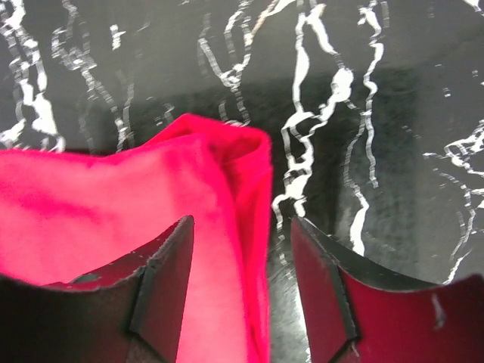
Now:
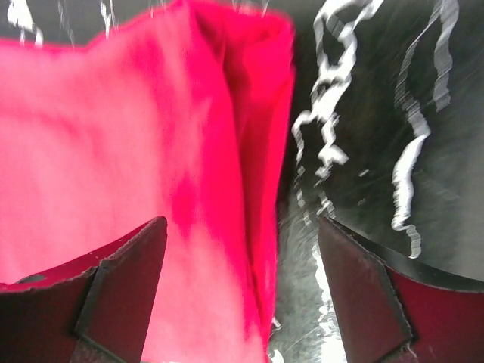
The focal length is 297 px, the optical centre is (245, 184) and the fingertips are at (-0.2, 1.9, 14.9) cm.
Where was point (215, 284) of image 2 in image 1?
[221, 338]
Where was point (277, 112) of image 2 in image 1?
[261, 194]
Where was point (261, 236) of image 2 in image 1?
[257, 292]
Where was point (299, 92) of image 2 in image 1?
[276, 182]
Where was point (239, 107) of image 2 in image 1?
[235, 195]
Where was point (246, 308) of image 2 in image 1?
[247, 356]
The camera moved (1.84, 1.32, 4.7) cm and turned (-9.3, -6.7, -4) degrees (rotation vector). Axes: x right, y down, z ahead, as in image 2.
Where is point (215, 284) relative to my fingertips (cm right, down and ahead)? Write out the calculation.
Match in image 1: (221, 338)
Lens distortion: small
With the camera's turn undone = (221, 338) rotated by (9.3, 6.7, 4) degrees = (248, 280)
Parallax in x = 248 - 215 = 33 px
Pixels from centre = 248 - 245 = 3 px
Depth = (focal length * move right - pixels from centre * move ahead) / parallax = (297 * 1.84 - 3 * 4.7) / 33 = (546.48 - 14.1) / 33 = 532.38 / 33 = 16.1 cm
Right of the camera = (x - centre x) * depth / focal length = (215 - 245) * 16.1 / 297 = -1.6 cm
Down from the camera = (y - centre y) * depth / focal length = (284 - 184) * 16.1 / 297 = 5.4 cm
From the fingertips = (right, down, depth) - fingertips = (-1.6, 5.4, 16.1) - (-0.2, 1.9, 14.9) = (-1.4, 3.5, 1.2) cm
Between the fingers? no
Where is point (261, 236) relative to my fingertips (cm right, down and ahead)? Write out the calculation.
Match in image 1: (257, 292)
Lens distortion: small
With the camera's turn undone = (257, 292) rotated by (9.3, 6.7, 4) degrees = (285, 243)
Parallax in x = 285 - 261 = 24 px
Pixels from centre = 285 - 245 = 40 px
Depth = (focal length * move right - pixels from centre * move ahead) / parallax = (297 * 1.84 - 40 * 4.7) / 24 = (546.48 - 188) / 24 = 358.48 / 24 = 14.9 cm
Right of the camera = (x - centre x) * depth / focal length = (261 - 245) * 14.9 / 297 = 0.8 cm
Down from the camera = (y - centre y) * depth / focal length = (236 - 184) * 14.9 / 297 = 2.6 cm
From the fingertips = (right, down, depth) - fingertips = (0.8, 2.6, 14.9) - (-0.2, 1.9, 14.9) = (1.0, 0.7, 0.0) cm
Between the fingers? yes
